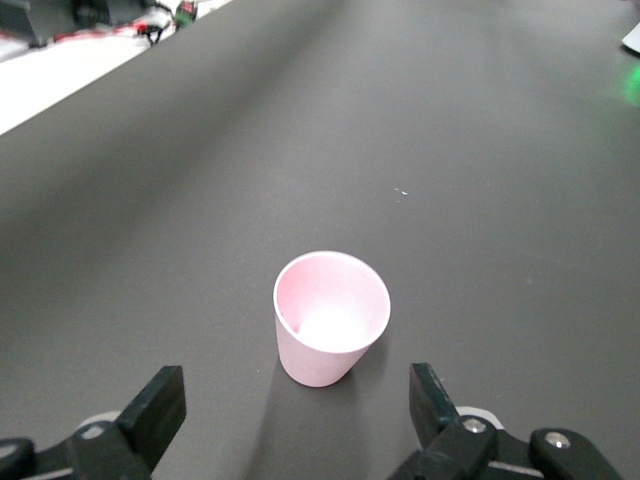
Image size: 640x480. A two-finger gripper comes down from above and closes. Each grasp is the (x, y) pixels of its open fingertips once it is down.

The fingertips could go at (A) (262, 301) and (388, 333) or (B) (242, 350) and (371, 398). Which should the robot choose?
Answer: A

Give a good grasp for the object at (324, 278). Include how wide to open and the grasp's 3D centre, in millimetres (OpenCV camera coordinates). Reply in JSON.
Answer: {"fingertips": [[264, 293], [389, 335]], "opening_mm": 90, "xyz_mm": [2, 48, 264]}

